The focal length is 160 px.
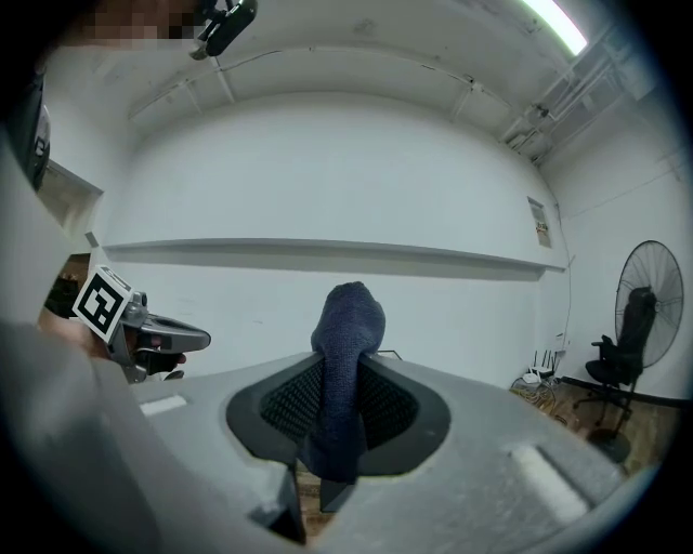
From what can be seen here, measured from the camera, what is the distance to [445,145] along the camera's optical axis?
104.8cm

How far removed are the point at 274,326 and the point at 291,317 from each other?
0.411 feet

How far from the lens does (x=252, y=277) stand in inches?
38.40

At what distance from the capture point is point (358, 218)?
899 mm

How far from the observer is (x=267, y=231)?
852 millimetres

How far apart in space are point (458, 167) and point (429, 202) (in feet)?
1.802

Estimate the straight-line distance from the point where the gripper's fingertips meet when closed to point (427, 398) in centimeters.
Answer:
6.8

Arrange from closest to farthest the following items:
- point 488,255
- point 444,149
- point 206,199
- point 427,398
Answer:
point 427,398 → point 206,199 → point 488,255 → point 444,149

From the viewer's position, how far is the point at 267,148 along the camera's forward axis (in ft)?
2.988

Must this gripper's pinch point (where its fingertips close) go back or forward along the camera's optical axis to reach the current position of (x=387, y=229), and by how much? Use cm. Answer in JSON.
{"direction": "forward", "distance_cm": 79.4}

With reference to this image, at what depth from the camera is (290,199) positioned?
88.3 centimetres

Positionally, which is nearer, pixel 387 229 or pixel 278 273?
pixel 387 229

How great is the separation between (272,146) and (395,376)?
1363 mm

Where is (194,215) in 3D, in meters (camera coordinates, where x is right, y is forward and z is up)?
(-0.980, 0.824, 0.384)

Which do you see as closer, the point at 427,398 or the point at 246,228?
the point at 427,398

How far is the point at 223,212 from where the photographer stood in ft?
2.763

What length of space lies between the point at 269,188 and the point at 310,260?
1.680 ft

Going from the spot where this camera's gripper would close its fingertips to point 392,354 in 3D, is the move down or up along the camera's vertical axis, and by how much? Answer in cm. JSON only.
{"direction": "down", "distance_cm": 44.3}

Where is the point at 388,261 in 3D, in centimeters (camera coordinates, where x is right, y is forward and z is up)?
(29.1, 104.0, 8.3)

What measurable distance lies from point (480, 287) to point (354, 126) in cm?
158.0

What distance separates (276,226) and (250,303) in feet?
1.677

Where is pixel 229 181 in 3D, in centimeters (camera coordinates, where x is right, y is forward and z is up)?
(-75.1, 86.4, 61.2)

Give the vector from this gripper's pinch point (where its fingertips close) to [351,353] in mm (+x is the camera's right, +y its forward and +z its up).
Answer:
(12, -12, 4)

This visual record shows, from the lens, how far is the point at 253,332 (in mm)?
932

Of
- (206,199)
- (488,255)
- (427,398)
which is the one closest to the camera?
(427,398)

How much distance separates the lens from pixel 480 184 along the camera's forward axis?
1.016 meters

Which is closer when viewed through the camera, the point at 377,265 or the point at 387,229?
the point at 387,229
